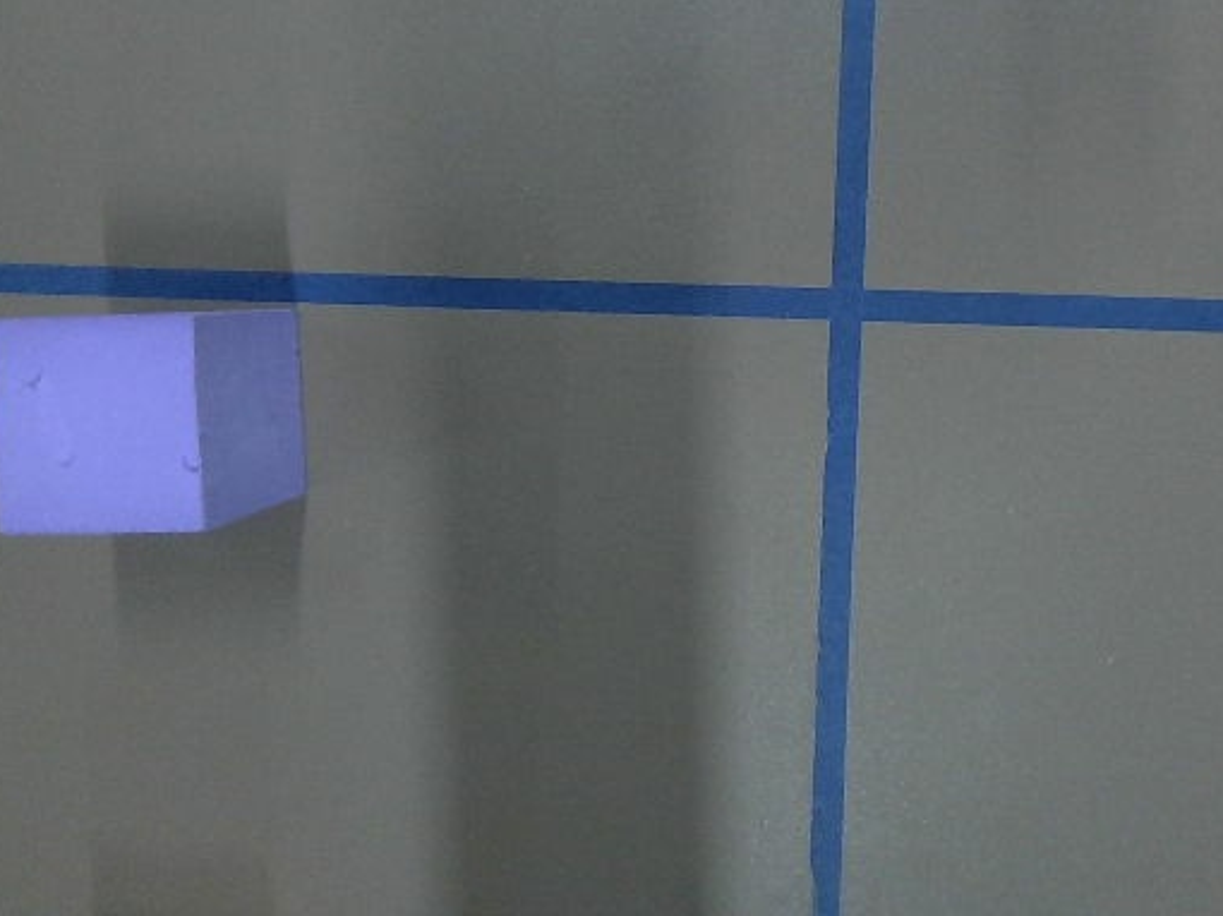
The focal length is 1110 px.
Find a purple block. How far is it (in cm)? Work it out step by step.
Location: (157, 423)
Opposite edges: (142, 314), (150, 532)
Size in pixels = √((150 - 142)² + (532 - 314)²) = 218 px
Physical size ≈ 6.0 cm
Distance = focal length × physical size / size in pixels = 1110 × 6.0 / 218 = 30.6 cm
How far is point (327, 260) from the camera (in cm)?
36.1
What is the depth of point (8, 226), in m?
0.37
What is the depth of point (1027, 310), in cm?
34.6
